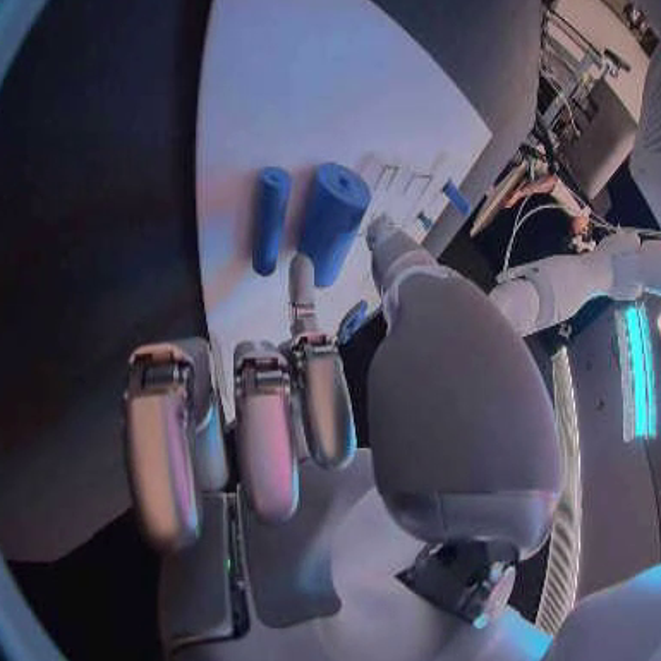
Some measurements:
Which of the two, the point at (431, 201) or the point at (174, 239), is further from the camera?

the point at (431, 201)

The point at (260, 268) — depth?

approx. 4.9 inches

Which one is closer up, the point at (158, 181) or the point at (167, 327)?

the point at (158, 181)

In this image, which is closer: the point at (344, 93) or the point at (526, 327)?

the point at (344, 93)

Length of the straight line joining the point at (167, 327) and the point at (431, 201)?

approx. 12.3 inches

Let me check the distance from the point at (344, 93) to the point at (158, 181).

approx. 3.6 inches

